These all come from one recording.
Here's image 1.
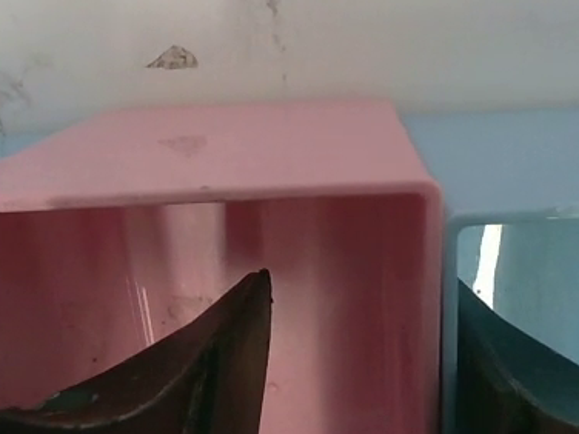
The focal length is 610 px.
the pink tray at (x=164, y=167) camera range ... 0.097m
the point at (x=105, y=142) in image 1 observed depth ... 0.118m
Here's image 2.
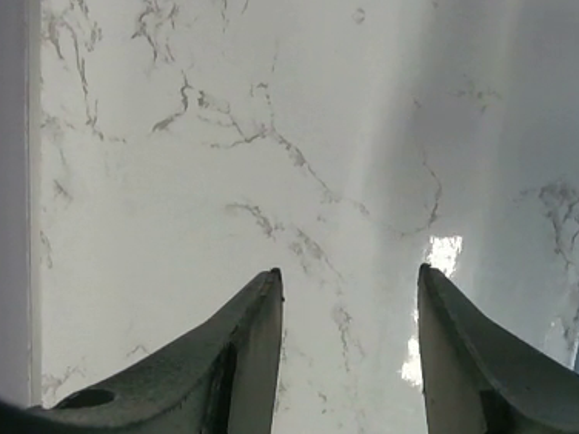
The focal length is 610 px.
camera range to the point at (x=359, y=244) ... 0.204m
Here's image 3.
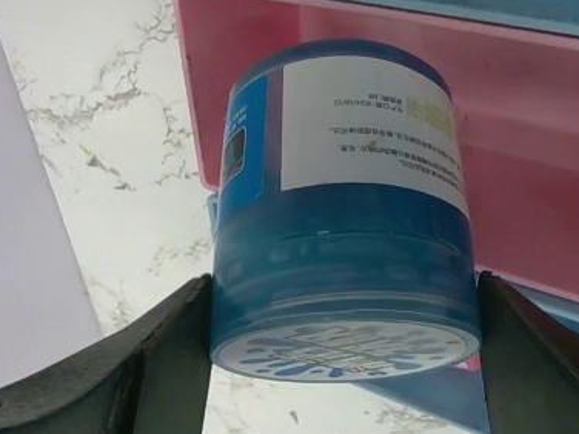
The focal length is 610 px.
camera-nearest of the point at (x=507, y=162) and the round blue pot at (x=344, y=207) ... the round blue pot at (x=344, y=207)
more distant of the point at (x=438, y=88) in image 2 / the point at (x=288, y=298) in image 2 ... the point at (x=288, y=298) in image 2
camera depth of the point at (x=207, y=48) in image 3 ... 0.197m
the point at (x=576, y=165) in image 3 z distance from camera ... 0.213m
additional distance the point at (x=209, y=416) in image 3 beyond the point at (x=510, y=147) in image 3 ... 0.241m
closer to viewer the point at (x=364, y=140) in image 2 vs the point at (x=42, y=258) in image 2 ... the point at (x=364, y=140) in image 2
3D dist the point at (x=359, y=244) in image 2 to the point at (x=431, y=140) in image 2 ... 0.043m
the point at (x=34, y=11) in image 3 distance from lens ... 0.332m
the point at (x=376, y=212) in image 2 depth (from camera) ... 0.198m
